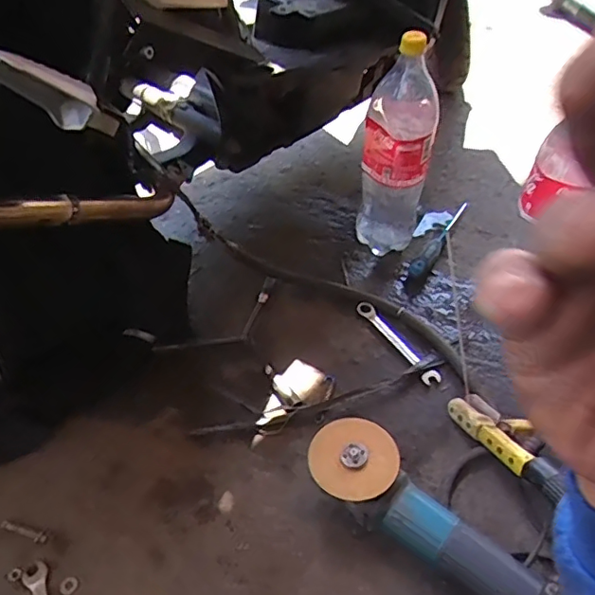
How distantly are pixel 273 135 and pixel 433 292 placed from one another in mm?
342

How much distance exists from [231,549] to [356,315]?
0.369m

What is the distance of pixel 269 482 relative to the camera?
66.9cm

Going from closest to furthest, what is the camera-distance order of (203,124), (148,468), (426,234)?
(148,468) → (203,124) → (426,234)

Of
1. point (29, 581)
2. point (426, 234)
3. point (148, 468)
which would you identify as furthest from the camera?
point (426, 234)

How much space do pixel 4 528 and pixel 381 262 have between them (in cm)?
62.2

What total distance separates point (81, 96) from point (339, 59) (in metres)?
0.490

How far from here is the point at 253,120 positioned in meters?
0.717

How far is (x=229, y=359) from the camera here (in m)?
0.782

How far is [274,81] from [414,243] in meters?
0.397

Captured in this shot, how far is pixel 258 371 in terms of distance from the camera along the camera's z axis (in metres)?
0.768

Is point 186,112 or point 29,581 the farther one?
point 186,112

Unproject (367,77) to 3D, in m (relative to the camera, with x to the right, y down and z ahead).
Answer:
(0.110, -0.348, 0.895)

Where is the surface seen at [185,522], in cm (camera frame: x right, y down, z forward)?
(-12.7, 25.5, 64.2)

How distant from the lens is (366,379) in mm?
773

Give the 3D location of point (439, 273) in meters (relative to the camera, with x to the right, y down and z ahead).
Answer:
(0.225, -0.038, 0.900)

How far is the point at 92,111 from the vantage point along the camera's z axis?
0.434 m

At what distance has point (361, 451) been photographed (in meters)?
0.607

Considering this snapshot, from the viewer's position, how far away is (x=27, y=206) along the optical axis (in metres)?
0.492

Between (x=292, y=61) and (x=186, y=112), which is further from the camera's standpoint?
(x=186, y=112)

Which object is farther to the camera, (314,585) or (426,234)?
(426,234)

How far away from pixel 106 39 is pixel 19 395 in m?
0.406

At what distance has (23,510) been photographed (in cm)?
63.5
